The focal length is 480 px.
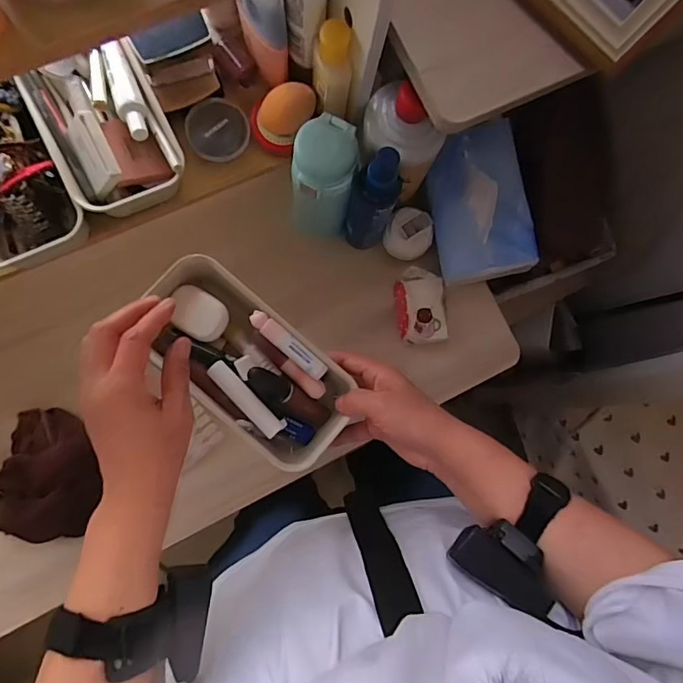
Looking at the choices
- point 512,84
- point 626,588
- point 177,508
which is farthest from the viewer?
point 177,508

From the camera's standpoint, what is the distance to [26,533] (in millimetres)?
477

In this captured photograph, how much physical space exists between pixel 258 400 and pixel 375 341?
208 millimetres

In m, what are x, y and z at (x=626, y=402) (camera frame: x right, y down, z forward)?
(0.491, 0.105, 0.832)

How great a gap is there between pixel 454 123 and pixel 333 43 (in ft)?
0.380

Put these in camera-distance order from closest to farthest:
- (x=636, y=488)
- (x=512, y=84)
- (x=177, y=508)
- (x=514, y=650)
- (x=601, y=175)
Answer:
(x=514, y=650), (x=512, y=84), (x=177, y=508), (x=601, y=175), (x=636, y=488)

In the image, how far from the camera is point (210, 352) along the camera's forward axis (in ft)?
1.356

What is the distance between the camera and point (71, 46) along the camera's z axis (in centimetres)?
24.5

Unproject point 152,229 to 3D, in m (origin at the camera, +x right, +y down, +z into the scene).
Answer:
(-0.223, -0.132, 0.568)

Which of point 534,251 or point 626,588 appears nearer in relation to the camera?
point 626,588

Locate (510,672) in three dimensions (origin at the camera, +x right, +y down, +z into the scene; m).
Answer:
(0.075, 0.146, 0.214)

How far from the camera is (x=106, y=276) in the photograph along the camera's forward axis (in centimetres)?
56.4

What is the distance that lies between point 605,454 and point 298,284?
2.238 ft

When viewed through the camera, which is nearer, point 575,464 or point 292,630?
point 292,630

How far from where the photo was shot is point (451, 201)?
0.526 metres

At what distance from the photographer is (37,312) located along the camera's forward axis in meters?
0.551

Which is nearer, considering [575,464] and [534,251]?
[534,251]

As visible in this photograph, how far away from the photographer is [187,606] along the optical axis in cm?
35.2

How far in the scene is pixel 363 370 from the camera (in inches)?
16.84

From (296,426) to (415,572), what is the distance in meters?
0.157

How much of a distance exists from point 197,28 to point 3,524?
50.5cm

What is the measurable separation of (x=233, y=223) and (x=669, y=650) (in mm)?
536

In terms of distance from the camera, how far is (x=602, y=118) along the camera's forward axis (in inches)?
22.02
